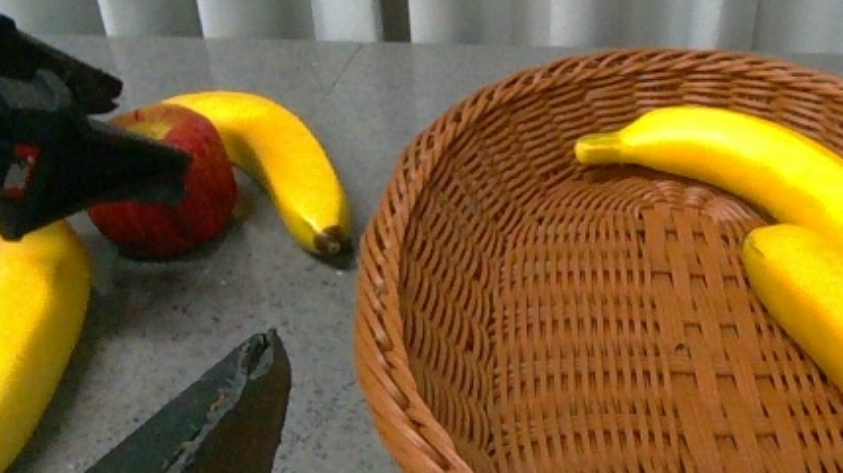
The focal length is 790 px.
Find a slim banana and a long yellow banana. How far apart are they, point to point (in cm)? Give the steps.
Slim banana: at (274, 148), depth ≈ 40.2 cm
Long yellow banana: at (745, 154), depth ≈ 37.8 cm
Offset across the image ≈ 23.6 cm
Depth offset = 40.2 - 37.8 = 2.4 cm
Total distance = √(offset across the image² + depth offset²) = √(23.6² + 2.4²) = 23.7 cm
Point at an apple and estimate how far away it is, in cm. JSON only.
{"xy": [148, 230], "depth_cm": 35.6}
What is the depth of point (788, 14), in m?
0.648
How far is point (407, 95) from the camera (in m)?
0.539
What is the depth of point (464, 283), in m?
0.323
